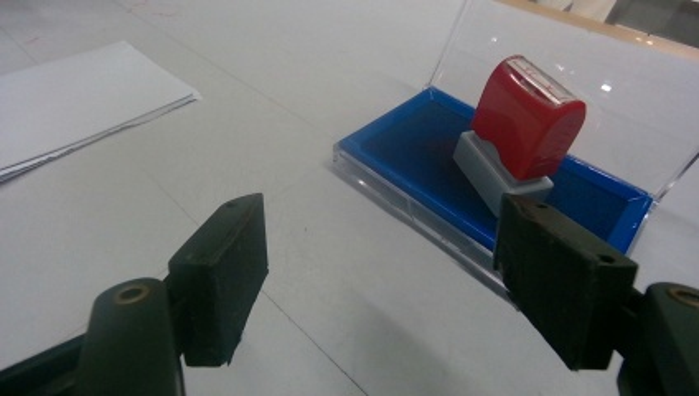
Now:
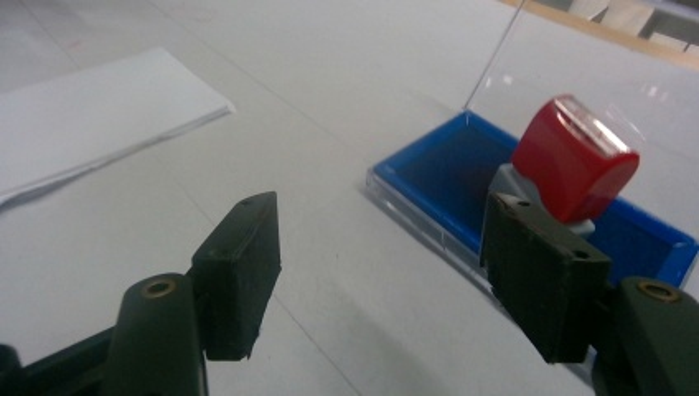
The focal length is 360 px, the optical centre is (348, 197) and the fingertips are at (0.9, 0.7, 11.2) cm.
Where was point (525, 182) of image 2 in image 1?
[485, 146]
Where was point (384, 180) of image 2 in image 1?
[352, 156]
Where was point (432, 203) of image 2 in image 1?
[400, 175]
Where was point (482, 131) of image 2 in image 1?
[445, 105]
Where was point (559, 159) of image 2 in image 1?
[513, 117]
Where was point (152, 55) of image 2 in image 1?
[114, 48]
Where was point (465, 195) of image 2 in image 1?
[430, 164]
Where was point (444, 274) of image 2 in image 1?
[413, 242]
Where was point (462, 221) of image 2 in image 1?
[429, 189]
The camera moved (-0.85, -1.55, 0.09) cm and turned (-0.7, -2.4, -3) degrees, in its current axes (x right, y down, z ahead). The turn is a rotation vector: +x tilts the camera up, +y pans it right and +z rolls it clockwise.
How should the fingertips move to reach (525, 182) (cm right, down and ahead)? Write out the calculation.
Same point in image 1: (485, 146)
Lens distortion: small
Corrected for the turn = (485, 146) rotated by (0.7, 2.4, 3) degrees = (505, 148)
Disparity in y = 148 − 182 = -34 px
Pixels from centre = 148 − 197 = -49 px
Depth = (focal length × move down − pixels from centre × move ahead) / disparity = (360 × (-1.55) − (-49) × 0.09) / (-34) = (-558 − (-4.41)) / (-34) = -553.59 / (-34) = 16.3 cm
Right of the camera = (x − centre x) × depth / focal length = (525 − 348) × 16.3 / 360 = 8.0 cm
Down from the camera = (y − centre y) × depth / focal length = (182 − 197) × 16.3 / 360 = -0.7 cm
Offset = (right, down, depth) − fingertips = (8.0, -0.7, 16.3) − (0.9, 0.7, 11.2) = (7.1, -1.4, 5.1) cm
Between the fingers? no
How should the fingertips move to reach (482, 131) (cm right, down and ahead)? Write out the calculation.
Same point in image 1: (445, 105)
Lens distortion: small
Corrected for the turn = (445, 105) rotated by (0.7, 2.4, 3) degrees = (467, 105)
Disparity in y = 105 − 131 = -26 px
Pixels from centre = 105 − 197 = -92 px
Depth = (focal length × move down − pixels from centre × move ahead) / disparity = (360 × (-1.55) − (-92) × 0.09) / (-26) = (-558 − (-8.28)) / (-26) = -549.72 / (-26) = 21.1 cm
Right of the camera = (x − centre x) × depth / focal length = (482 − 348) × 21.1 / 360 = 7.9 cm
Down from the camera = (y − centre y) × depth / focal length = (131 − 197) × 21.1 / 360 = -3.9 cm
Offset = (right, down, depth) − fingertips = (7.9, -3.9, 21.1) − (0.9, 0.7, 11.2) = (7.0, -4.6, 9.9) cm
Between the fingers? no
